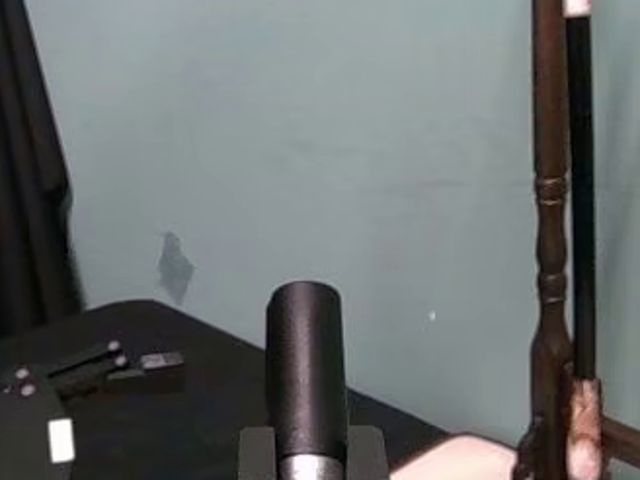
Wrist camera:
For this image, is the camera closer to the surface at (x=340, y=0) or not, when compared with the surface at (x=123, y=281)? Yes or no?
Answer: yes
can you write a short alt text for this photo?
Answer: a gripper's-eye view of a black cylinder in front of a scuffed blue-grey wall, with a dark surface and a turned post nearby.
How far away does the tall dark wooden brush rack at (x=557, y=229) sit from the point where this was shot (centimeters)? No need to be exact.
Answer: 30
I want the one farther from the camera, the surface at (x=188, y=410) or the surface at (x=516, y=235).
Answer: surface at (x=188, y=410)
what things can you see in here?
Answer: there's a black cylinder between the gripper's jaws, a black table with some dark gadgets on it, dark fabric on the left, a dark brown post with a long black stick beside it, a pale pinkish object at the bottom and a blue-grey wall.
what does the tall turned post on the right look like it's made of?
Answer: it looks like it's made of dark wood.
